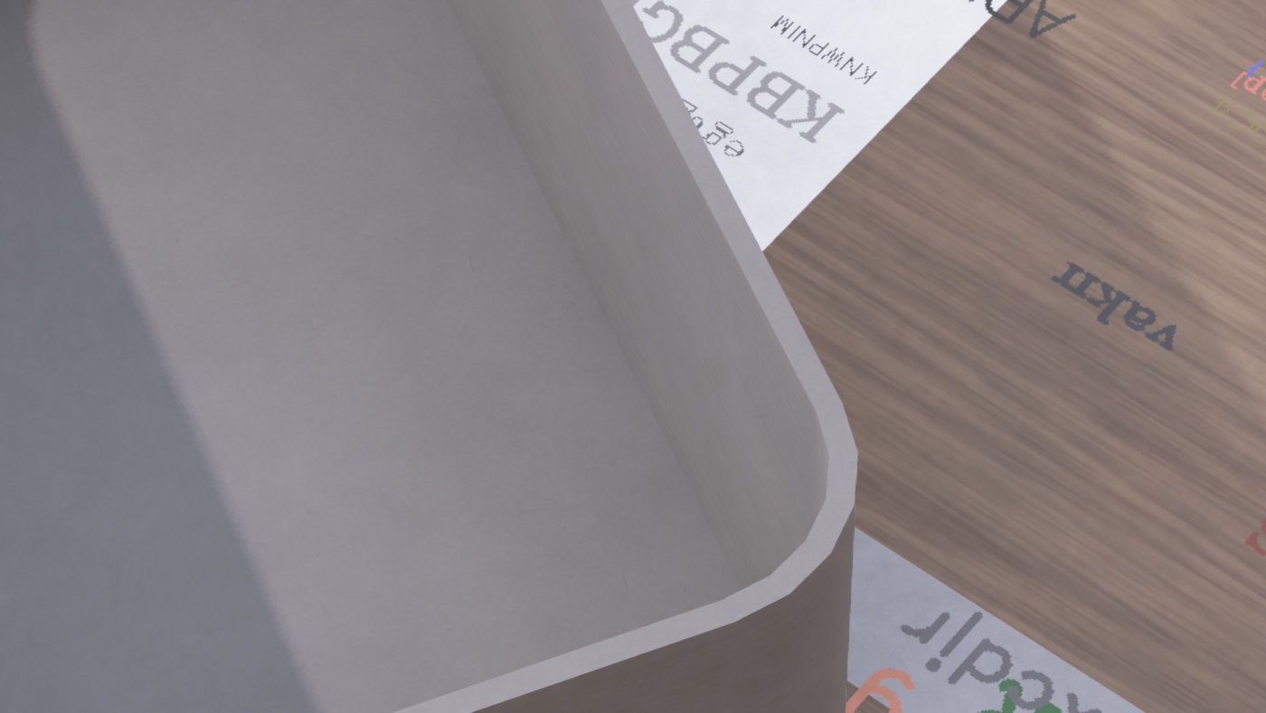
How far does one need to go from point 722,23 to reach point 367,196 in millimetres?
76

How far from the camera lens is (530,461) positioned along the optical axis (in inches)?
34.88

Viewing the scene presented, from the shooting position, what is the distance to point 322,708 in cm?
85.7

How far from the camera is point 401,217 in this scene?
91.7cm

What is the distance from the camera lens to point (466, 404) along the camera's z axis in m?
0.89

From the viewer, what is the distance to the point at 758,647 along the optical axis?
77.2 cm

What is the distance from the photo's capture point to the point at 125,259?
91.2 centimetres

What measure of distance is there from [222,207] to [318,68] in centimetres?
3.6

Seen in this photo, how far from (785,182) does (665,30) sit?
4.1cm

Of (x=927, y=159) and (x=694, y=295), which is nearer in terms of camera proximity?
(x=694, y=295)

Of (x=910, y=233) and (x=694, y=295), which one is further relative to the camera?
(x=910, y=233)

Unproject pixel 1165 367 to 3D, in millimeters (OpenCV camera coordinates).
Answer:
(92, 2, 900)

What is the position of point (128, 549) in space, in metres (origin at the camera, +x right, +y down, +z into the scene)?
(-0.085, 0.033, 0.876)

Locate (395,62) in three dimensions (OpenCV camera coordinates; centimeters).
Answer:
(-4.3, -5.3, 93.8)

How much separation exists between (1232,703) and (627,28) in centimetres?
15.2

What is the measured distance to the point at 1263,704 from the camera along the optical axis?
860mm

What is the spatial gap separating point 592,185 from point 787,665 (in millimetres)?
128

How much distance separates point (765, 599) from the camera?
765mm

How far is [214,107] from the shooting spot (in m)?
0.93
